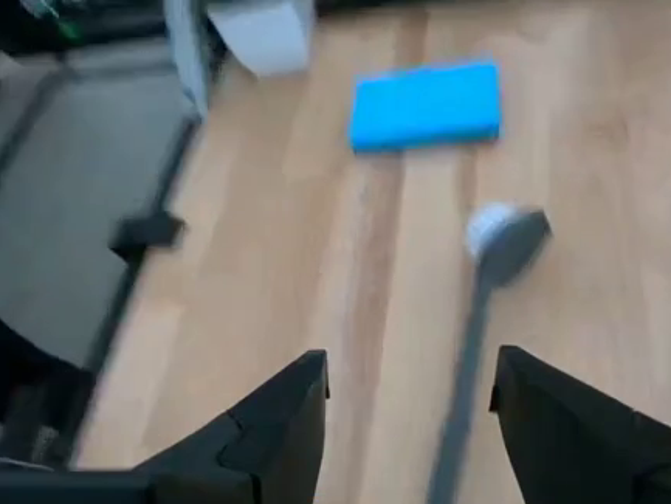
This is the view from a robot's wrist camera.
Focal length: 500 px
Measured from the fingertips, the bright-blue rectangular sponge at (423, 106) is 0.280 metres away.
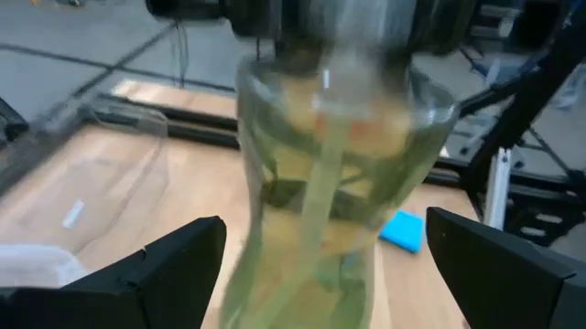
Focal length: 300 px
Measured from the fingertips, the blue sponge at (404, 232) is 0.375 metres away.
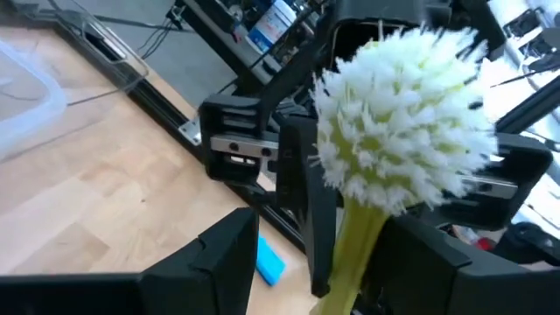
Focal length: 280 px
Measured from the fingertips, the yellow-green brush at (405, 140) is 0.058 metres away.
